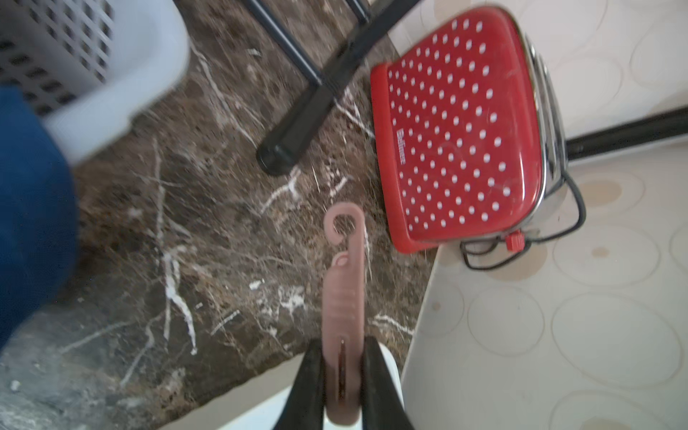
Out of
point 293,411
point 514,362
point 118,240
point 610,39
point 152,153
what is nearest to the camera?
point 293,411

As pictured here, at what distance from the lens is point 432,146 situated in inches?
11.69

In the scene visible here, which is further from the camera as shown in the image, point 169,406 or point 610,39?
point 610,39

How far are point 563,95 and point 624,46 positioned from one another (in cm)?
8.3

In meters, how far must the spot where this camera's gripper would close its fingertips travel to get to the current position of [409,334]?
0.318

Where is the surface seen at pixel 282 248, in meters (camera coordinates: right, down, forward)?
(-0.066, 0.035, 0.263)

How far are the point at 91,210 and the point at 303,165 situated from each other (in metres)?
0.187

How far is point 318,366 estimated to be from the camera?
7.1cm

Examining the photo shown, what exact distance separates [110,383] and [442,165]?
0.350 meters

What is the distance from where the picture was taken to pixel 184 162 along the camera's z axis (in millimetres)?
215

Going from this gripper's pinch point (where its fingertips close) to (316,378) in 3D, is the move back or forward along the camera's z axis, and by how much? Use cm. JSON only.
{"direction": "back", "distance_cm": 2.9}

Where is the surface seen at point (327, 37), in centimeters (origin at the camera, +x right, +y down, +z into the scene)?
(-2.2, -23.6, 34.5)

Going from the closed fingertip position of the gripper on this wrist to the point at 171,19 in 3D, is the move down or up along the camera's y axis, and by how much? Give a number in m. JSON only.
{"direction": "up", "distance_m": 0.147}

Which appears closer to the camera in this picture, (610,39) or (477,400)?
(477,400)

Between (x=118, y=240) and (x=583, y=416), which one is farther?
(x=583, y=416)

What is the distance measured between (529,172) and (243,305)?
30.1cm

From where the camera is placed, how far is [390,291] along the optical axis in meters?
0.358

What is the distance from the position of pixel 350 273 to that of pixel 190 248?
19.0 centimetres

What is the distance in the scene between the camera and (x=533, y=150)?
23.3 cm

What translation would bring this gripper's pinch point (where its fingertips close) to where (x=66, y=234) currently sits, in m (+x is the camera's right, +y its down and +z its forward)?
(-0.121, -0.042, 0.009)

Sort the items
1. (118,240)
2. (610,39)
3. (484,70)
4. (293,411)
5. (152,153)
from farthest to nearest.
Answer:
(610,39)
(484,70)
(152,153)
(118,240)
(293,411)

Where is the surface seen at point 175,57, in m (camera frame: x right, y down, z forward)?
(-0.088, -0.077, 0.126)

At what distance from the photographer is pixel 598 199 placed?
0.390 m

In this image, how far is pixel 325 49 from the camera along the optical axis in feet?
1.113

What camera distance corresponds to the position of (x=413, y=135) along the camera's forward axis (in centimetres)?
31.7

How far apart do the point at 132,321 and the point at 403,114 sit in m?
0.347

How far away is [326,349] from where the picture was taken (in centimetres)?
7.6
